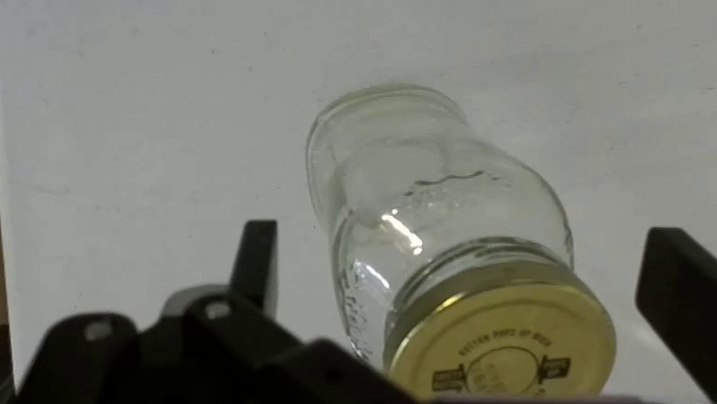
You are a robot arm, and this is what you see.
i need the depth for the lid located at <502, 338>
around 7.3 inches
i need the depth for the jar located at <441, 191>
around 8.5 inches
i need the depth for the spot at <241, 109>
around 12.9 inches
i need the depth for the spot at <164, 140>
around 12.9 inches
i need the depth for the spot at <211, 170>
around 13.3 inches
i need the depth for the spot at <500, 302>
around 7.1 inches
Is the spot at <277, 165> farther from the camera than the spot at <5, 368>, or is it the other way around?
the spot at <5, 368>
Let me know the depth of the spot at <713, 62>.
around 14.0 inches
